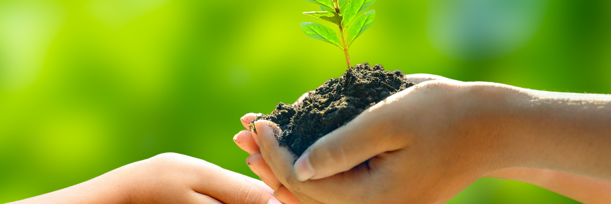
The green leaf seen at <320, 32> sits 0.238 m from the camera.
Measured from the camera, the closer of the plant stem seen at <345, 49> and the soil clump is the soil clump.
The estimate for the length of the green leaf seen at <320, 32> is 0.026 m.
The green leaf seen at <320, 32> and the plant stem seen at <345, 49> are 0.020 m apart.
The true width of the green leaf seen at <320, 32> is 0.009 m.
